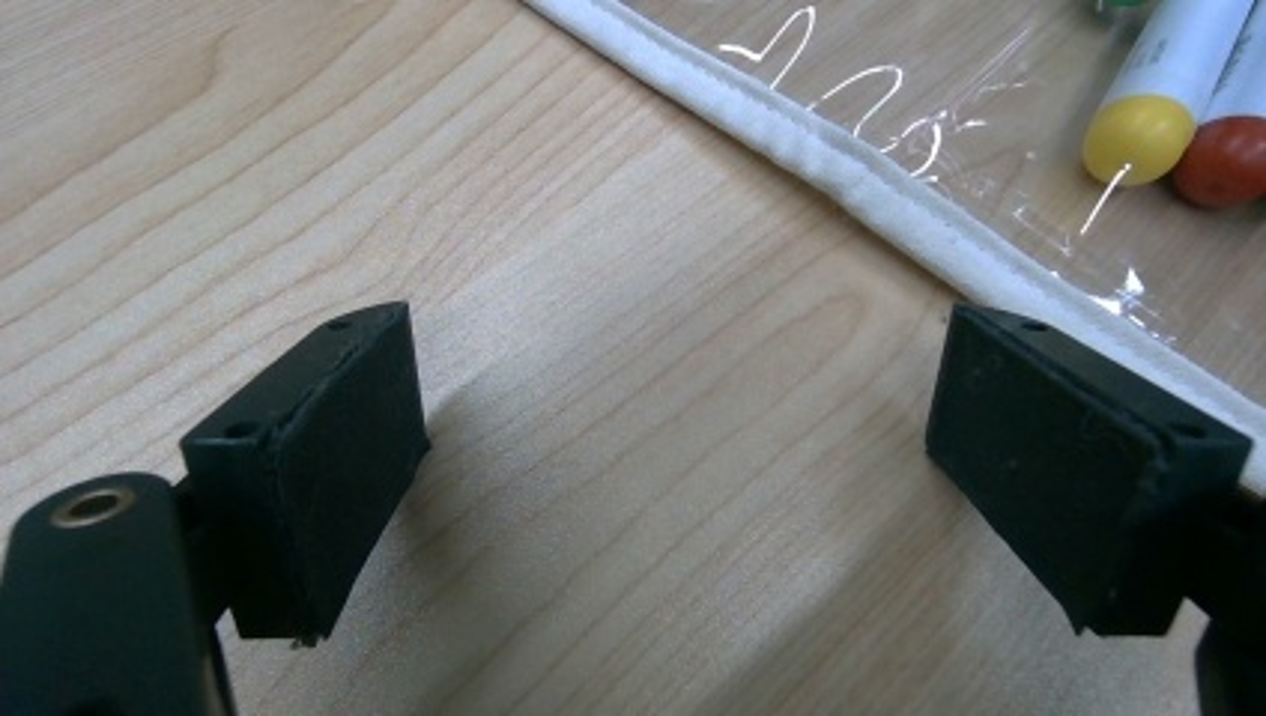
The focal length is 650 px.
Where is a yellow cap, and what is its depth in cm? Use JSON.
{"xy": [1142, 132], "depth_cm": 11.2}
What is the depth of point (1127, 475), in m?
0.063
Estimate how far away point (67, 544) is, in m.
0.057
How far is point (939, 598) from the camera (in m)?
0.092
